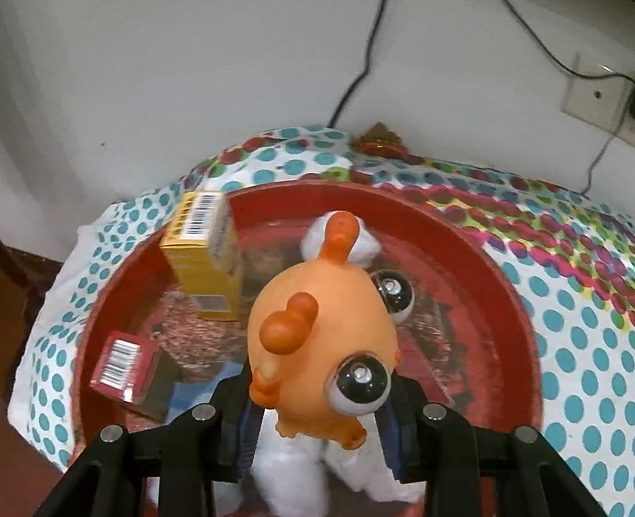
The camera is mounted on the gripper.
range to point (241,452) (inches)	3
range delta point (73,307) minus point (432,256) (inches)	6
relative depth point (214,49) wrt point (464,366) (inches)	5
